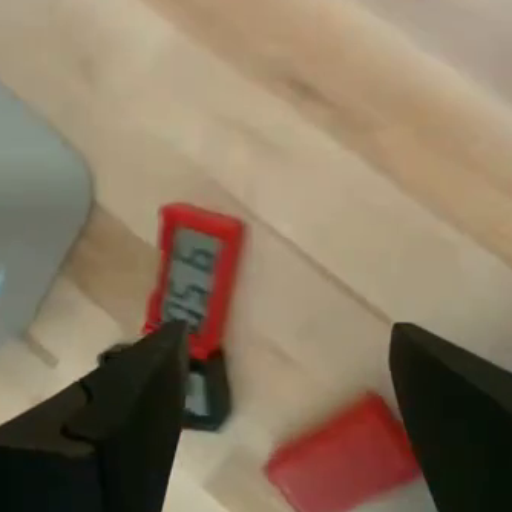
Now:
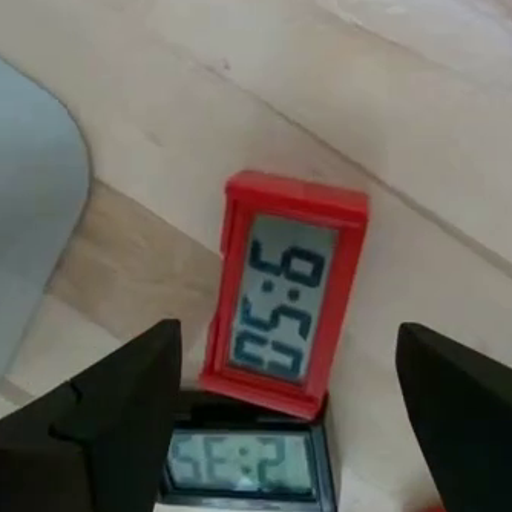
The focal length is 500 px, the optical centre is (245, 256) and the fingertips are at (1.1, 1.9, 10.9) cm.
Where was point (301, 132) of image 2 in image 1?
[213, 183]
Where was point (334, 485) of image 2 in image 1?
[223, 411]
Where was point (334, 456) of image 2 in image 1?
[226, 394]
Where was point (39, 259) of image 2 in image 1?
[55, 247]
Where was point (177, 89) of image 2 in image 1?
[146, 153]
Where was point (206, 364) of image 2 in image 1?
[146, 321]
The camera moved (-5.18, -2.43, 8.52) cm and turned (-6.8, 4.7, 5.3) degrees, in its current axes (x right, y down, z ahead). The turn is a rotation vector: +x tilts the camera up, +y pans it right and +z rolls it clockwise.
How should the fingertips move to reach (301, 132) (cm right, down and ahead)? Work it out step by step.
Same point in image 1: (213, 183)
Lens distortion: small
Corrected for the turn = (213, 183) rotated by (6.8, -4.7, -5.3) degrees = (161, 125)
Parallax in x = 161 - 301 = -140 px
Pixels from centre = 161 - 245 = -84 px
Depth = (focal length * move right - pixels from centre * move ahead) / parallax = (500 * (-5.18) - (-84) * 8.52) / (-140) = (-2590 - (-715.68)) / (-140) = -1874.32 / (-140) = 13.4 cm
Right of the camera = (x - centre x) * depth / focal length = (301 - 245) * 13.4 / 500 = 1.5 cm
Down from the camera = (y - centre y) * depth / focal length = (132 - 256) * 13.4 / 500 = -3.3 cm
Offset = (right, down, depth) - fingertips = (1.5, -3.3, 13.4) - (1.1, 1.9, 10.9) = (0.4, -5.2, 2.5) cm
Would the fingertips close on that exact spot? no
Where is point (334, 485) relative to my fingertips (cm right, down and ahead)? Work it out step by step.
Same point in image 1: (223, 411)
Lens distortion: small
Corrected for the turn = (223, 411) rotated by (6.8, -4.7, -5.3) degrees = (194, 352)
Parallax in x = 194 - 334 = -140 px
Pixels from centre = 194 - 245 = -51 px
Depth = (focal length * move right - pixels from centre * move ahead) / parallax = (500 * (-5.18) - (-51) * 8.52) / (-140) = (-2590 - (-434.52)) / (-140) = -2155.48 / (-140) = 15.4 cm
Right of the camera = (x - centre x) * depth / focal length = (334 - 245) * 15.4 / 500 = 2.7 cm
Down from the camera = (y - centre y) * depth / focal length = (485 - 256) * 15.4 / 500 = 7.1 cm
Offset = (right, down, depth) - fingertips = (2.7, 7.1, 15.4) - (1.1, 1.9, 10.9) = (1.6, 5.2, 4.5) cm
Would the fingertips close on that exact spot? no
